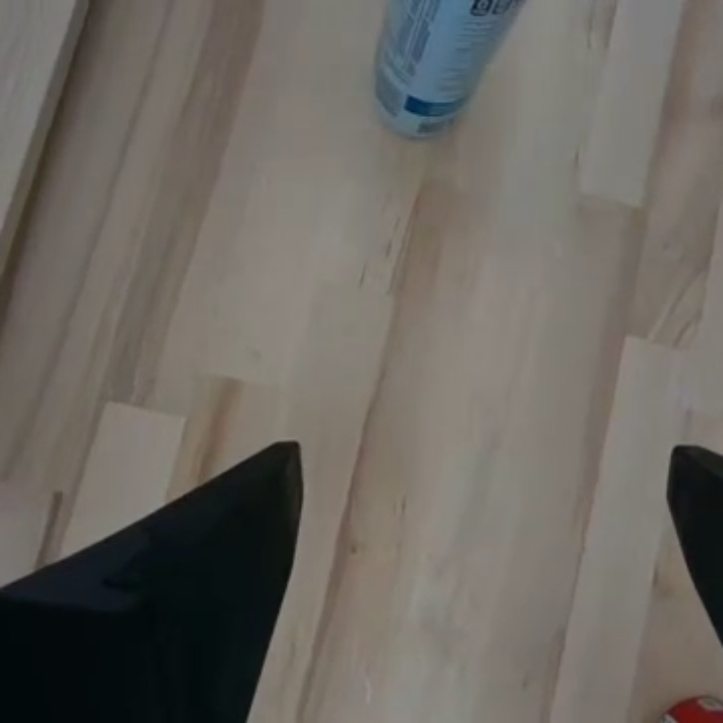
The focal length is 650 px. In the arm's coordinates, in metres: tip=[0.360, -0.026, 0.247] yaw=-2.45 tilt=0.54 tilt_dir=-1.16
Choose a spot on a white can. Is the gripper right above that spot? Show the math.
White can: at (444, 33)
Going straight down, the gripper lands at: (386, 480)
Gap right in the image: about 0.013 m
Gap up in the image: about 0.187 m
Image right, in the arm's axes = (cos(yaw), sin(yaw)) = (cos(-2.45), sin(-2.45)) = (-0.770, -0.638)
Image up, in the arm's axes = (-sin(yaw), cos(yaw)) = (0.638, -0.770)
Move = gap right * image right + gap up * image up = 0.013 * (-0.770, -0.638) + 0.187 * (0.638, -0.770) = (0.109, -0.152) m
Goal = tip + move = (0.360, -0.026) + (0.109, -0.152) = (0.469, -0.178) m
Distance to move = sqrt(0.109^2 + (-0.152)^2) = 0.187 m
Lined up (within 0.02 m)? 0.187 >= 0.02, so no
